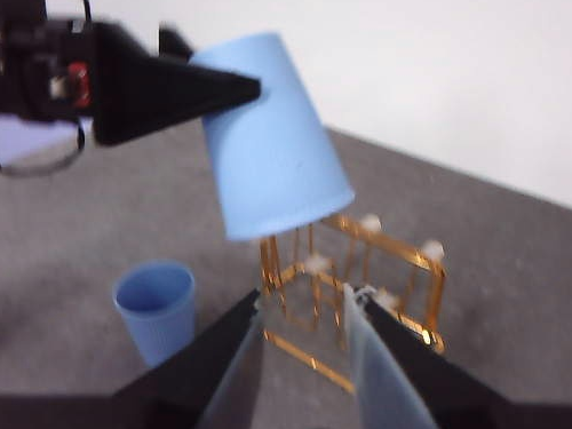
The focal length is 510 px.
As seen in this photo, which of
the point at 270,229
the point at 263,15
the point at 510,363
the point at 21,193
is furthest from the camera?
the point at 263,15

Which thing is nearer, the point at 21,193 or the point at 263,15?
the point at 21,193

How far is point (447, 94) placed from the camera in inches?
34.08

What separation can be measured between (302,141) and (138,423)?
0.211 m

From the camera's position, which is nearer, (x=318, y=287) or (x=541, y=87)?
(x=318, y=287)

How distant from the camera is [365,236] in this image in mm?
527

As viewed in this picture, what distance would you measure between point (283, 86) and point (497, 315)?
0.510 meters

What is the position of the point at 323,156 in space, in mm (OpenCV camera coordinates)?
(19, -30, 260)

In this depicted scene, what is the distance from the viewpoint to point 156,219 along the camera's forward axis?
818 millimetres

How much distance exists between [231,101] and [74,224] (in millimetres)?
629

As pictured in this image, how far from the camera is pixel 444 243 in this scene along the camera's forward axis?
30.02 inches

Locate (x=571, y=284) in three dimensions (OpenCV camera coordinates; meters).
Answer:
(0.389, 0.095, 0.689)

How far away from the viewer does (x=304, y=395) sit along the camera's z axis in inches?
22.42

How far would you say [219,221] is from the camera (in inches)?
31.98

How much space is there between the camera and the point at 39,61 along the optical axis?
253 millimetres

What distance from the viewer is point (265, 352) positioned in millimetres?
614

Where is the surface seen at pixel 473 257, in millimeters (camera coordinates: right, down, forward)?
(270, 63, 733)

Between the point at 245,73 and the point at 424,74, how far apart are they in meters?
0.689

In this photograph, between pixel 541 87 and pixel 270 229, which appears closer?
pixel 270 229

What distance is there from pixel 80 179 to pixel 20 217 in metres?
0.123

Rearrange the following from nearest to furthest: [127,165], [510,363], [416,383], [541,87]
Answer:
1. [416,383]
2. [510,363]
3. [541,87]
4. [127,165]

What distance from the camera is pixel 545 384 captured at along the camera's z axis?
1.867ft

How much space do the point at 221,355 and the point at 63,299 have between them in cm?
65.6
